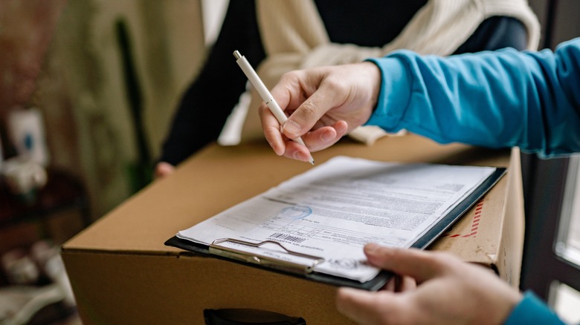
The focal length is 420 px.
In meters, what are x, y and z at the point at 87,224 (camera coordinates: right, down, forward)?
(-0.65, 0.20, 1.34)

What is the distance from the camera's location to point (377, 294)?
0.27 metres

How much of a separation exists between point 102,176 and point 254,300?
1263mm

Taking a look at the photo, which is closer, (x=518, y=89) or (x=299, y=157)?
(x=299, y=157)

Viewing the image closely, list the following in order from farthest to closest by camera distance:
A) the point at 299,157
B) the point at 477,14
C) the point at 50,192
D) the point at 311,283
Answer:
1. the point at 50,192
2. the point at 477,14
3. the point at 299,157
4. the point at 311,283

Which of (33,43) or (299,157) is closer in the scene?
(299,157)

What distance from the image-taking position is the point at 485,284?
0.90 ft

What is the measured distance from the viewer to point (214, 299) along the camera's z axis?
0.40 m

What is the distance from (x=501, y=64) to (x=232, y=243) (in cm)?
43

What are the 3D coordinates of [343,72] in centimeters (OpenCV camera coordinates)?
(6, -10, 49)

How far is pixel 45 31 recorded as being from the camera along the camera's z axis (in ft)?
4.24

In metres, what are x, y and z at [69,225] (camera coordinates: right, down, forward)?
(-0.76, 0.22, 1.44)

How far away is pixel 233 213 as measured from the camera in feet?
1.42

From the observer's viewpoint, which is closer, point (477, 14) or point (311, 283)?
point (311, 283)

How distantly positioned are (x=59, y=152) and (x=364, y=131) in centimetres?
117

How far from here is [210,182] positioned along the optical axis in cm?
58

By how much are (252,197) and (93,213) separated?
1.24 m

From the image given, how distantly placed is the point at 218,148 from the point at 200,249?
385 millimetres

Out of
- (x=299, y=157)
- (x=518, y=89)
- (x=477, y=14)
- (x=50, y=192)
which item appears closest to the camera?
(x=299, y=157)

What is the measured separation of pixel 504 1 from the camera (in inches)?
24.7

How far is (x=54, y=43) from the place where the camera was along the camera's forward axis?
1.32 m

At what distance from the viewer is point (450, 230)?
0.37 m

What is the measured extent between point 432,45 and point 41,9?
118 centimetres
